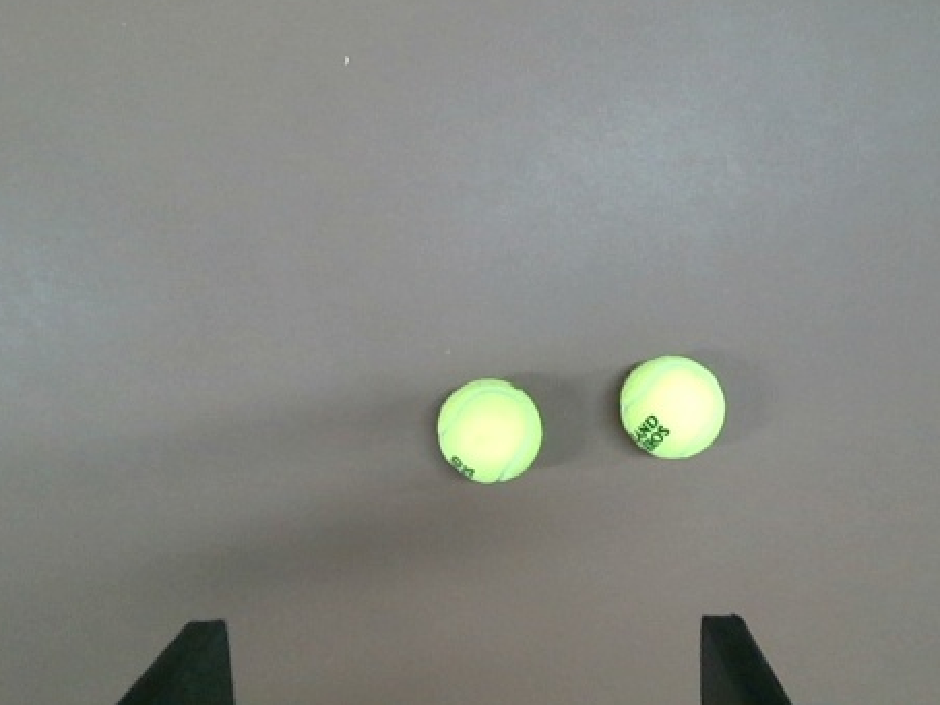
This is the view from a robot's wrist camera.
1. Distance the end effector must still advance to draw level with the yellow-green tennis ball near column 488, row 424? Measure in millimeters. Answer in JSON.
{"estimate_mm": 335}
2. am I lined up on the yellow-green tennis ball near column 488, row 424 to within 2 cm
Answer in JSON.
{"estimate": false}
